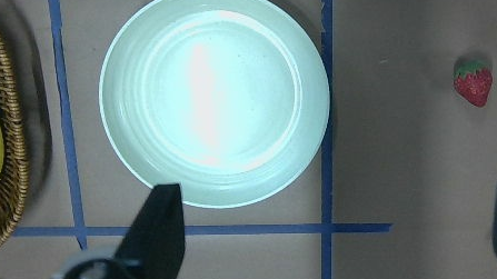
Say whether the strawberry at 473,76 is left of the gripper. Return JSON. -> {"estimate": false}
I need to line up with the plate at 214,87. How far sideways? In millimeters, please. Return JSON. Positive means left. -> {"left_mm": 95}
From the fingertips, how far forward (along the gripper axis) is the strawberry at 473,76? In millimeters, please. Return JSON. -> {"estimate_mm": 284}
